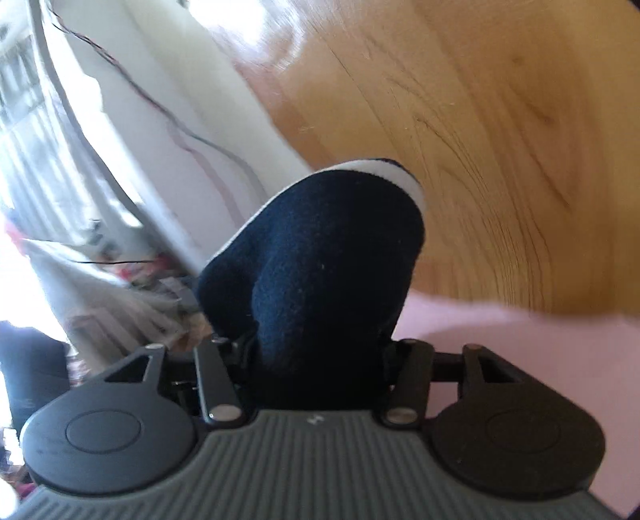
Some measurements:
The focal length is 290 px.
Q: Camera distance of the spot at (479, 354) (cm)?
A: 7.9cm.
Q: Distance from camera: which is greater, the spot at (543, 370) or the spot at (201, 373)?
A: The spot at (543, 370).
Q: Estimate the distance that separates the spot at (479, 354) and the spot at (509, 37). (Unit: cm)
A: 19.9cm.
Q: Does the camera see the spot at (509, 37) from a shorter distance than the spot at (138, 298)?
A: Yes.
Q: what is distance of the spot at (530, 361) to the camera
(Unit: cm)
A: 20.7cm.
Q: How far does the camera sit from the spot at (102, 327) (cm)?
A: 41.1cm.
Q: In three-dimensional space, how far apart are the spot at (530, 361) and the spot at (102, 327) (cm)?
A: 59.8cm.
